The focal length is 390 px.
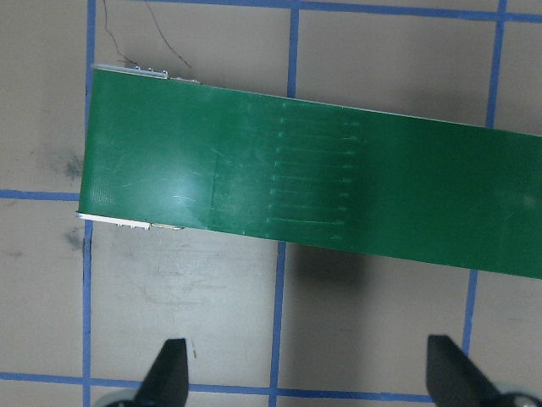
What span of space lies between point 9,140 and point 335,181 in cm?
39.9

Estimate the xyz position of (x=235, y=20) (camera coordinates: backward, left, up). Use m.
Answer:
(-0.466, 0.046, 0.217)

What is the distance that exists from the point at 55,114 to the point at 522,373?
672 mm

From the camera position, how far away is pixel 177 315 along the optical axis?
1.625 feet

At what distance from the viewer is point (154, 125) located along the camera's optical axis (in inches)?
15.98

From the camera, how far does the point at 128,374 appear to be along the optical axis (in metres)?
0.502

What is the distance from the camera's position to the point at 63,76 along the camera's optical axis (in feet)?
1.549

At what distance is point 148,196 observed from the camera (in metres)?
0.410

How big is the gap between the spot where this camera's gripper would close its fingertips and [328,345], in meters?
0.364

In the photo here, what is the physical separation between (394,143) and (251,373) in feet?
1.094

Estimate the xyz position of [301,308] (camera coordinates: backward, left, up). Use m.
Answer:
(-0.494, -0.033, -0.133)

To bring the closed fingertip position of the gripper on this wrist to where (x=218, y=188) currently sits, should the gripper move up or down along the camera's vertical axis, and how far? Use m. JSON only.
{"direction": "up", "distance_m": 0.073}

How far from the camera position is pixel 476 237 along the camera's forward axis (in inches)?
16.31

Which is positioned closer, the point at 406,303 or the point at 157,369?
the point at 157,369

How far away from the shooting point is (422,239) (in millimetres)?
414

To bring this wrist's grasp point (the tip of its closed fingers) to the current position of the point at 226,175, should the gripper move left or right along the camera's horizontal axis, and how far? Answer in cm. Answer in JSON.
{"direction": "left", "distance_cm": 6.2}

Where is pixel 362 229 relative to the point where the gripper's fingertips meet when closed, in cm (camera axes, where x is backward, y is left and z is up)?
(-25.2, -8.0, 3.1)

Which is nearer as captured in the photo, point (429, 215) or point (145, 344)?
point (429, 215)

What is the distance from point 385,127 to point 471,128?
0.293 feet

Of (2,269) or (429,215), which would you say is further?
(2,269)

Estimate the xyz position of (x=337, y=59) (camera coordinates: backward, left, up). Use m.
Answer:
(-0.469, -0.075, 0.171)

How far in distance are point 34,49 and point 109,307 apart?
0.328 m

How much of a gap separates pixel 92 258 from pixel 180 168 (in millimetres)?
186

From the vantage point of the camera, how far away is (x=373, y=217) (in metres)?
0.412

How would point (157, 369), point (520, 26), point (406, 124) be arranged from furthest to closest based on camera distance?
point (520, 26)
point (406, 124)
point (157, 369)

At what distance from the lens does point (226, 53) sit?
1.540 feet

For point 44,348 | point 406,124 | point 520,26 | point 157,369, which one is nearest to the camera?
point 157,369
